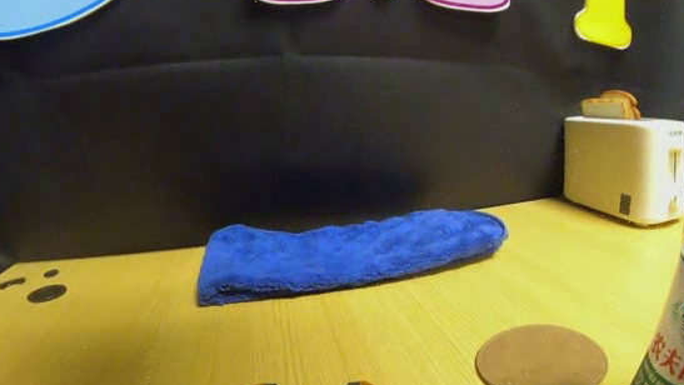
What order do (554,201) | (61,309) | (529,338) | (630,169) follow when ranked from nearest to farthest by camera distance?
1. (529,338)
2. (61,309)
3. (630,169)
4. (554,201)

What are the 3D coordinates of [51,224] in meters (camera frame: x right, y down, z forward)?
(-0.391, 0.046, 0.431)

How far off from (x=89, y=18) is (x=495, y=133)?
0.546 metres

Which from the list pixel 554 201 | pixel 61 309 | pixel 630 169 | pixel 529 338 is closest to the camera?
pixel 529 338

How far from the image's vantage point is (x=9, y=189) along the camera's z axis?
0.388 metres

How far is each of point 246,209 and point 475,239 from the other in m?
0.279

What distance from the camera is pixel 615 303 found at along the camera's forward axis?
27.8 centimetres

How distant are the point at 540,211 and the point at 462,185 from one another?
0.464 feet

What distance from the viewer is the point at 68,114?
0.373 m

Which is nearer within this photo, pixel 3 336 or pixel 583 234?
pixel 3 336

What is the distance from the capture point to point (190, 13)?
1.217 feet

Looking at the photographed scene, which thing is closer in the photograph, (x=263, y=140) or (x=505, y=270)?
(x=505, y=270)

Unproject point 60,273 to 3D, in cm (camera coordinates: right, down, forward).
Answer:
(-37.9, 12.3, 42.9)

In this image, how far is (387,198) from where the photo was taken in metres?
0.530

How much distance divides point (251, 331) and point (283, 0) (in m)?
0.386

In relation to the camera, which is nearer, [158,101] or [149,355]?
[149,355]

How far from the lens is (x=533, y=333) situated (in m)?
0.258

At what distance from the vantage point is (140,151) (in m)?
0.421

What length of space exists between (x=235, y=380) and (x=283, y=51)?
374 mm

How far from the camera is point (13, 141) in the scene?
0.361m

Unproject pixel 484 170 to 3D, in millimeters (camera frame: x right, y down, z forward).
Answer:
(210, -37, 555)

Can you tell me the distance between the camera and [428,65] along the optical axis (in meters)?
0.467

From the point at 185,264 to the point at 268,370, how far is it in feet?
0.853
